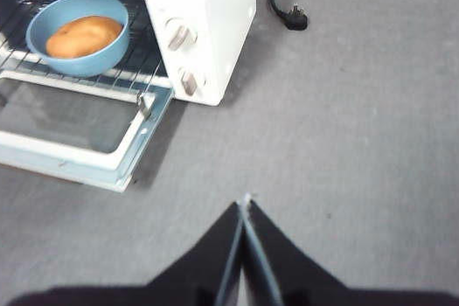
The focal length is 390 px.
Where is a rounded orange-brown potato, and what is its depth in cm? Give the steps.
Position in the image: (85, 35)
Endpoints: (46, 48), (119, 24)
Size in pixels = √((119 − 46)² + (48 − 24)²) = 77 px
Physical size ≈ 8.8 cm
Distance from the camera = focal length × physical size ÷ size in pixels = 390 × 8.8 ÷ 77 = 44.6 cm
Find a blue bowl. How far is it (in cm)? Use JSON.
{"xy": [77, 6], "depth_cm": 50.1}
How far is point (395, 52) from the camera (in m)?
0.62
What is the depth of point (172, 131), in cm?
55.3
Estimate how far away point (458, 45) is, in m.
0.62
